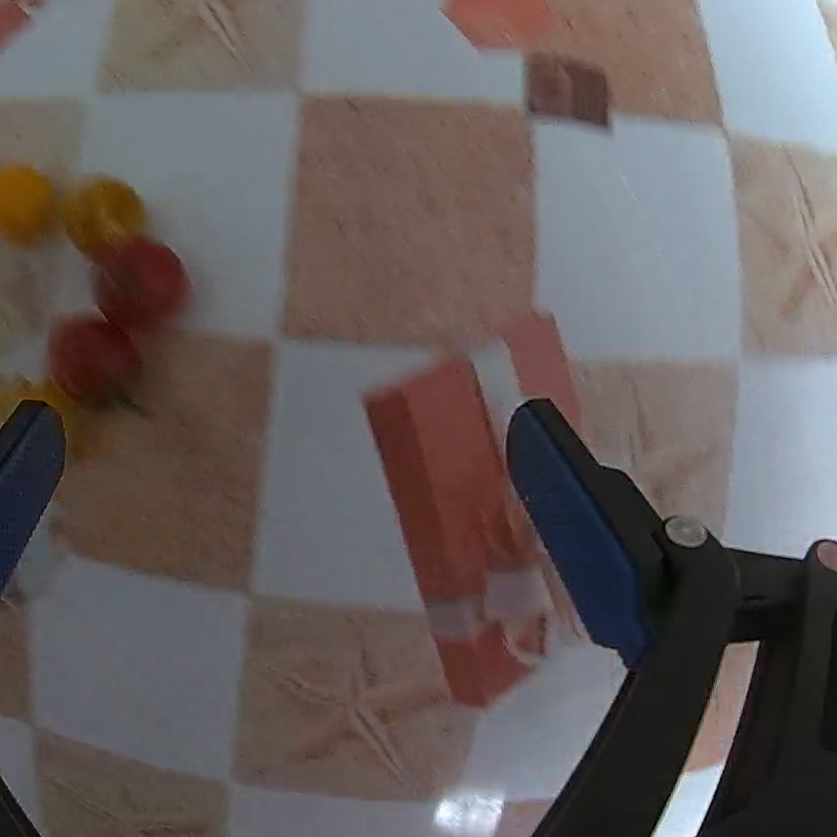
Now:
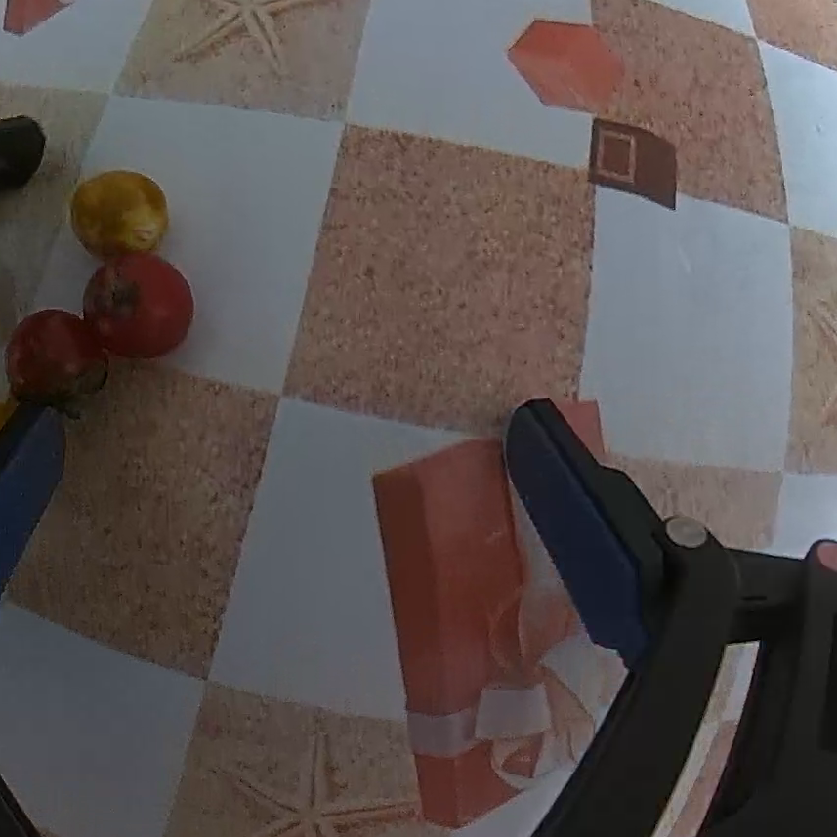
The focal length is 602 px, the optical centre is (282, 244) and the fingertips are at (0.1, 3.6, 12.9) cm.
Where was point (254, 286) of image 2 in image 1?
[239, 251]
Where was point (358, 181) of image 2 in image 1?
[318, 145]
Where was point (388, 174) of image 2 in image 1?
[344, 135]
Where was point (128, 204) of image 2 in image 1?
[100, 207]
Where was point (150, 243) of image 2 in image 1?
[127, 237]
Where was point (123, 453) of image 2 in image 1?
[149, 407]
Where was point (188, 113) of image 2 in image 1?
[160, 105]
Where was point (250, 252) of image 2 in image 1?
[231, 221]
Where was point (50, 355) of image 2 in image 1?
[74, 338]
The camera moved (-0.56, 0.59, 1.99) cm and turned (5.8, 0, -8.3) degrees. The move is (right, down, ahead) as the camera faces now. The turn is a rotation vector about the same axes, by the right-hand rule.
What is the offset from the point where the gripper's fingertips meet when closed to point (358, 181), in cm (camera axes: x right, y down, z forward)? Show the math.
Match in image 1: (318, 145)
Lens distortion: small
With the camera's turn undone = (318, 145) rotated by (-5.8, 0, 8.3) degrees = (327, 213)
Parallax in y = 213 - 181 = 32 px
Pixels from centre = 213 - 244 = -31 px
Depth = (focal length * move down - pixels from centre * move ahead) / parallax = (602 * 0.59 - (-31) * 1.99) / 32 = (355.18 - (-61.69)) / 32 = 416.87 / 32 = 13.0 cm
Right of the camera = (x - centre x) * depth / focal length = (358 - 282) * 13.0 / 602 = 1.6 cm
Down from the camera = (y - centre y) * depth / focal length = (181 - 244) * 13.0 / 602 = -1.4 cm
From the fingertips = (right, down, depth) - fingertips = (1.6, -1.4, 13.0) - (0.1, 3.6, 12.9) = (1.5, -5.0, 0.1) cm
Is that point where the fingertips would close? no
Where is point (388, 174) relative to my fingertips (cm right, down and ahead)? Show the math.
Match in image 1: (344, 135)
Lens distortion: small
With the camera's turn undone = (344, 135) rotated by (-5.8, 0, 8.3) degrees = (354, 207)
Parallax in x = 354 - 388 = -34 px
Pixels from centre = 354 - 282 = 72 px
Depth = (focal length * move right - pixels from centre * move ahead) / parallax = (602 * (-0.56) - 72 * 1.99) / (-34) = (-337.12 - 143.28) / (-34) = -480.4 / (-34) = 14.1 cm
Right of the camera = (x - centre x) * depth / focal length = (388 - 282) * 14.1 / 602 = 2.5 cm
Down from the camera = (y - centre y) * depth / focal length = (174 - 244) * 14.1 / 602 = -1.6 cm
From the fingertips = (right, down, depth) - fingertips = (2.5, -1.6, 14.1) - (0.1, 3.6, 12.9) = (2.4, -5.2, 1.2) cm
Is that point where the fingertips would close? no
